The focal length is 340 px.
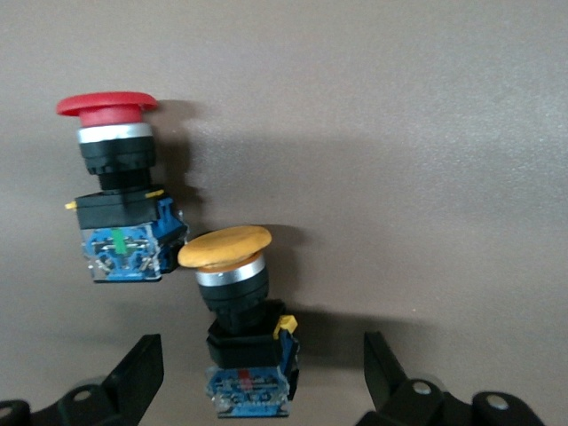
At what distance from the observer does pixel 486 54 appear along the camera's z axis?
0.423 ft

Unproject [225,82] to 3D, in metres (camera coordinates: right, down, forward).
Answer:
(-0.027, -0.059, 0.151)

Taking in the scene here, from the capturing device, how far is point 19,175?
0.598 feet

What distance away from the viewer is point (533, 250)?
13.7cm

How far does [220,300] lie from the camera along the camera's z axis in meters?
0.135

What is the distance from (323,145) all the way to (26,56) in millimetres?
156

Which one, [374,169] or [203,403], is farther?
[203,403]

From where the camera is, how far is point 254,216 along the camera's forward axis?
159 millimetres

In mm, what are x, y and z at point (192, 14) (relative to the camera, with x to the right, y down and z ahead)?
(-41, -88, 150)

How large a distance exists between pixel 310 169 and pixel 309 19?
2.41 inches

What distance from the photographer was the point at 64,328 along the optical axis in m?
0.194

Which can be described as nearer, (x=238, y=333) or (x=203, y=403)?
(x=238, y=333)

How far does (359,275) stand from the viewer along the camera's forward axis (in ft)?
0.504

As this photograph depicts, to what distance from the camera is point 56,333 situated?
0.196 m

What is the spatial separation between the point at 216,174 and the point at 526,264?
13.7cm

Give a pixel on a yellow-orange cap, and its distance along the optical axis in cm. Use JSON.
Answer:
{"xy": [225, 248], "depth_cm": 13.1}

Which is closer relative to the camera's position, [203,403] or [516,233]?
[516,233]

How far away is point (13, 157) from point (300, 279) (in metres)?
0.165
